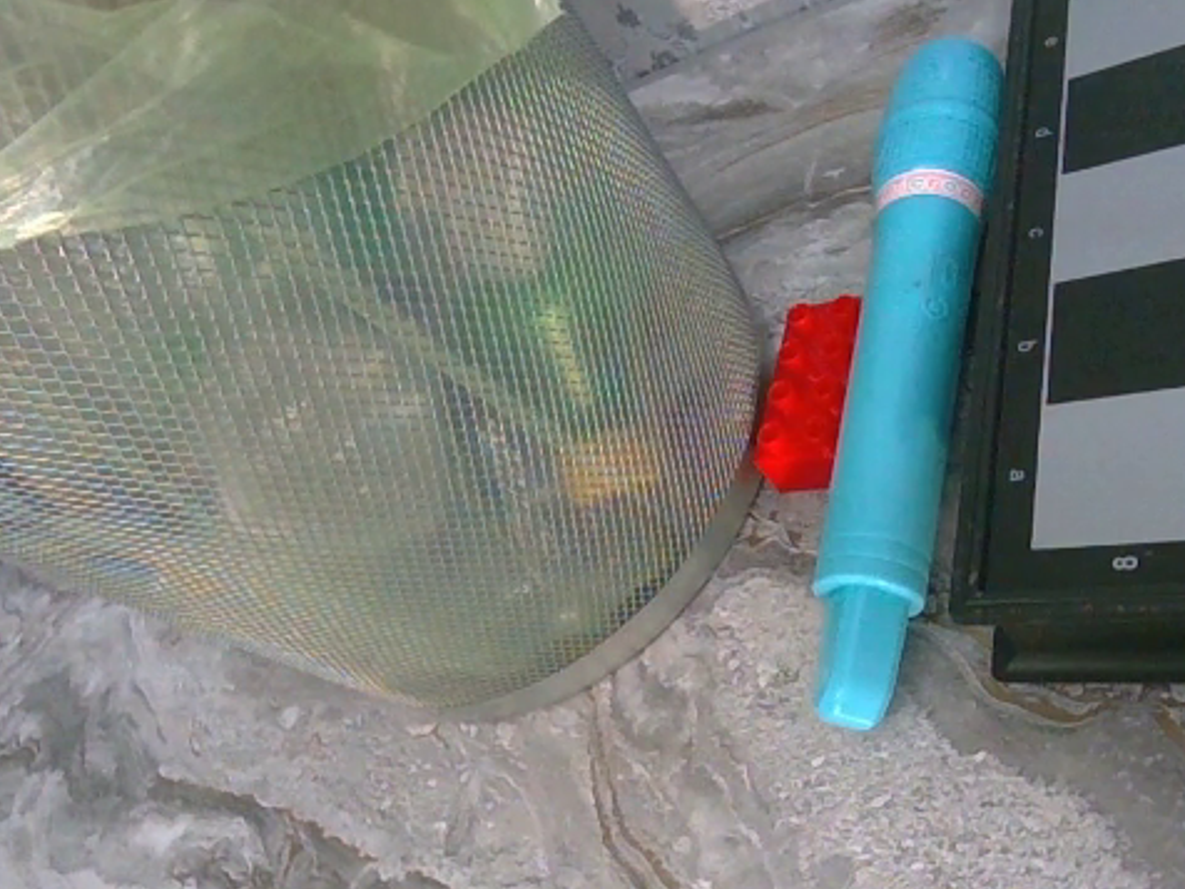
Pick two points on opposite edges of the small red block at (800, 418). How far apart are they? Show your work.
Physical size ≈ 6.7 cm
Opposite edges: (787, 491), (822, 302)
Apparent size = √((822 − 787)² + (491 − 302)²) = 192 px
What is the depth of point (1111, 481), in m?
0.226
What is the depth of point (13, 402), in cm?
19.2
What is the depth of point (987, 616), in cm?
22.6
